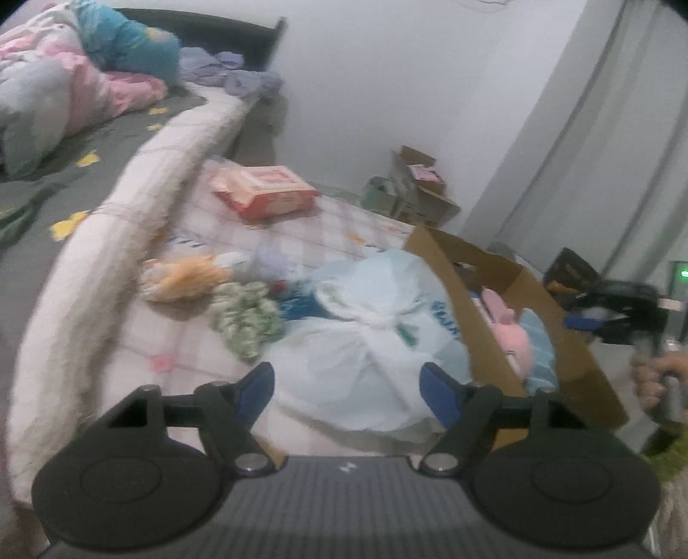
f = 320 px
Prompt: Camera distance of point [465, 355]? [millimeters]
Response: 287 mm

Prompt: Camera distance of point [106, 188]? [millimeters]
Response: 325 mm

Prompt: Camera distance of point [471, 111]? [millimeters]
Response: 1744 mm

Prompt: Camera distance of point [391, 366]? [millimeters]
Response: 263 mm

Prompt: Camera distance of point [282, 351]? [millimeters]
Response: 290 mm

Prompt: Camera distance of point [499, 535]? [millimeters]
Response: 38 mm

